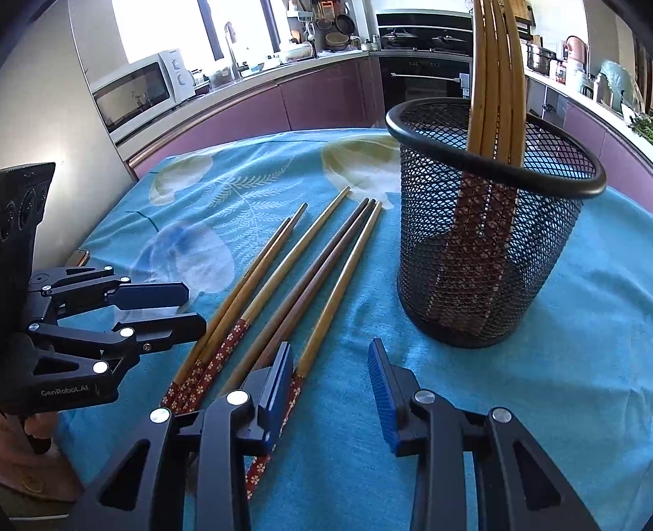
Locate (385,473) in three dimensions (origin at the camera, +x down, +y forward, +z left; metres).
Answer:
(0.088, 0.084, -0.025)

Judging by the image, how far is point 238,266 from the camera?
7.38 inches

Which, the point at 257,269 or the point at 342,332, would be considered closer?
the point at 342,332

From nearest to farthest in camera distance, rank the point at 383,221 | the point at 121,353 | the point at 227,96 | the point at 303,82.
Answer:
the point at 121,353, the point at 383,221, the point at 227,96, the point at 303,82

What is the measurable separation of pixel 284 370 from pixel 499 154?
134mm

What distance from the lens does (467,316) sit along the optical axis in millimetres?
105

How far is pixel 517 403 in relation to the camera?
8.9 cm

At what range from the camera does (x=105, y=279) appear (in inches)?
5.29

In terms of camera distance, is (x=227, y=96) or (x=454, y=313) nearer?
(x=454, y=313)

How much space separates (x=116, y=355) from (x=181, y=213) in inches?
8.44

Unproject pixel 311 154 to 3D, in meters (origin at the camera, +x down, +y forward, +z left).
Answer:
(-0.123, 0.272, 0.016)

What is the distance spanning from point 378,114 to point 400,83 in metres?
0.380

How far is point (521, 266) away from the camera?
75 millimetres

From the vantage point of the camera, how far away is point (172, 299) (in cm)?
16.4

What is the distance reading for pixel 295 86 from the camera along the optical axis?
1.036m

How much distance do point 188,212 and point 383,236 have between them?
8.45 inches

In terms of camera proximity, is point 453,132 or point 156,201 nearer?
point 453,132

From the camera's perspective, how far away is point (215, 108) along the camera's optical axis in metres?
0.688

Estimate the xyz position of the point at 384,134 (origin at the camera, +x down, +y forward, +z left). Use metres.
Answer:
(-0.150, 0.267, -0.065)

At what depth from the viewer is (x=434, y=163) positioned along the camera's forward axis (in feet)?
0.238

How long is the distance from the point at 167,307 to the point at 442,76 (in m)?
2.399

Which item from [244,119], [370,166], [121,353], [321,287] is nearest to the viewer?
[121,353]

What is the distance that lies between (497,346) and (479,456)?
0.072 m
